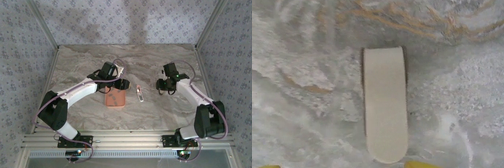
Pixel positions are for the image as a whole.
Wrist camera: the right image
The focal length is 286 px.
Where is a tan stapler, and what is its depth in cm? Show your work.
Location: (385, 103)
Edges: (382, 48), (388, 163)
Span in the image = √((388 - 382)² + (163 - 48)²) = 115 px
True span ≈ 6.2 cm
Distance from the camera = focal length · true span / span in the image = 286 · 6.2 / 115 = 15.4 cm
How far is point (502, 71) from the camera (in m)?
0.176
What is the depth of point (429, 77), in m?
0.183
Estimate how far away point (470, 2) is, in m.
0.178
